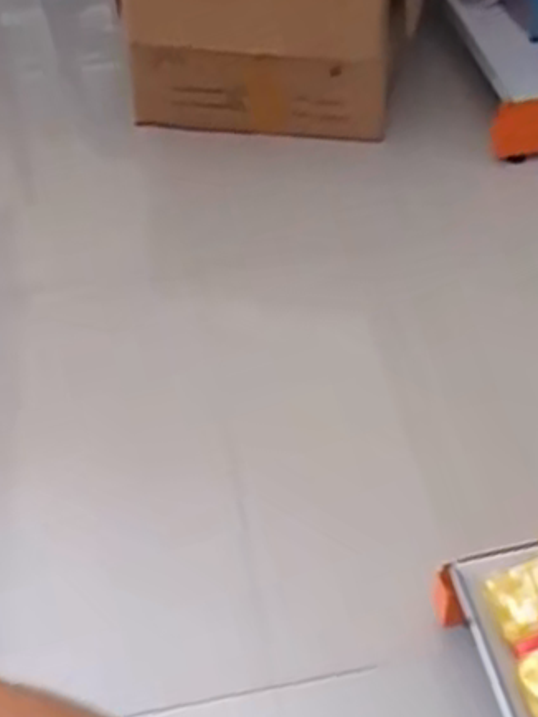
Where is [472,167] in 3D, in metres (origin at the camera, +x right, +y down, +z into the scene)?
(0.308, -0.288, 1.516)

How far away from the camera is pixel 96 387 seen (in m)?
1.587

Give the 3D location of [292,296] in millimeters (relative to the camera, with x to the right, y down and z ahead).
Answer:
(37, -95, 1560)

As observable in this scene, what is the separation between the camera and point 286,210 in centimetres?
161.8

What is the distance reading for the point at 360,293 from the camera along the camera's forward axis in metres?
1.541

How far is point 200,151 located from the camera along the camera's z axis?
1.663m

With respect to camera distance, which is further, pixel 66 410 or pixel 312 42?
pixel 66 410

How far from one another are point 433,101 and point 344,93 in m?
0.142

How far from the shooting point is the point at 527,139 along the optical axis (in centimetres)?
146.9

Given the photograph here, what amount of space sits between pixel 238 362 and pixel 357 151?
14.87 inches

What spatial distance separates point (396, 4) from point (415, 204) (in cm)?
29.7

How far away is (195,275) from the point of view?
1.583 meters

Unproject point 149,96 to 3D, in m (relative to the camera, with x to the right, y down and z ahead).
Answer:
(-0.192, -0.420, 1.615)

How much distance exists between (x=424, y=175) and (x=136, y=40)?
485mm

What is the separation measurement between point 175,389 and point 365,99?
0.527 metres

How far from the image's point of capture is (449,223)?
1477mm

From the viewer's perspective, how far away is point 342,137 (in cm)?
156.8

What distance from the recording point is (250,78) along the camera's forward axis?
152.5 cm

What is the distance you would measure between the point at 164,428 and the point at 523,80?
78.3 centimetres

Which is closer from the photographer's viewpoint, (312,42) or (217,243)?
(312,42)
